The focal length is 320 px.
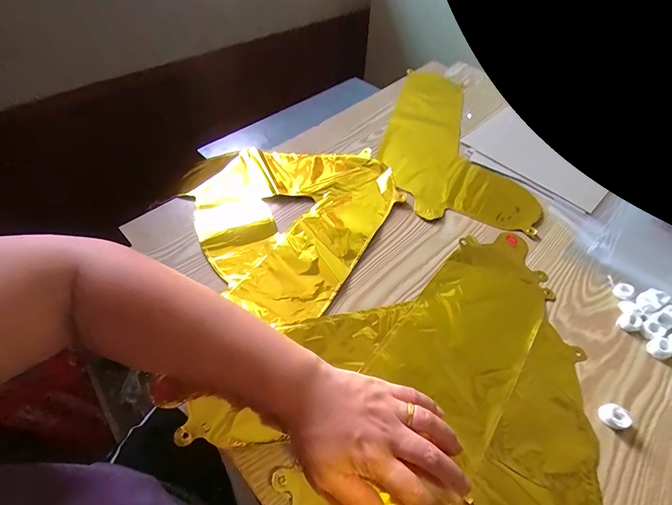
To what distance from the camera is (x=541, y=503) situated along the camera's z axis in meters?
0.262

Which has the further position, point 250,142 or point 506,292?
point 250,142

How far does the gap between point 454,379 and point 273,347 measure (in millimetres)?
184

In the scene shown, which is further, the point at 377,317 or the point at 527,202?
the point at 527,202

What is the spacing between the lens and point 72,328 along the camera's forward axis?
0.757 feet

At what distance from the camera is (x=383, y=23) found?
3.122 feet

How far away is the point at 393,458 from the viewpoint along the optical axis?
0.804 ft

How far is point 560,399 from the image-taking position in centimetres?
31.2

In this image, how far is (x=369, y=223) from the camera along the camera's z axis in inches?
17.16

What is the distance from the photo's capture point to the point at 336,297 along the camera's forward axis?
36.8 cm

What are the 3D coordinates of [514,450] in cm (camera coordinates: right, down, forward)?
(15.6, 17.4, 28.4)

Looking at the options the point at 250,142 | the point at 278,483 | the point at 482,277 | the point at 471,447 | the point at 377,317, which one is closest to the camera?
the point at 278,483

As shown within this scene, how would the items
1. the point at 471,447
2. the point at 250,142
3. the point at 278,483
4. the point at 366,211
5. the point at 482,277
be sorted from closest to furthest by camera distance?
1. the point at 278,483
2. the point at 471,447
3. the point at 482,277
4. the point at 366,211
5. the point at 250,142

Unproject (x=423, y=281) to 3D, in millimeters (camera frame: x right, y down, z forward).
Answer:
(106, 35, 390)

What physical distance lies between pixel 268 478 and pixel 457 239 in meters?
0.338

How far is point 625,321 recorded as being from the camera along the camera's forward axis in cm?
36.3

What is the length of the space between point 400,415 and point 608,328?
27.5 centimetres

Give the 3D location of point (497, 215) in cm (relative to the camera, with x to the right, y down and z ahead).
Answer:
(23.0, -5.3, 46.2)

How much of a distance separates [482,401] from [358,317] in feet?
0.467

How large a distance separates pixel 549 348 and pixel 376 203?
26.7cm

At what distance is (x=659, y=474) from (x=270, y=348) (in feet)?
1.153

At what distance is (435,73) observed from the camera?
28.60 inches

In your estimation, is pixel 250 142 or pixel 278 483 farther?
pixel 250 142
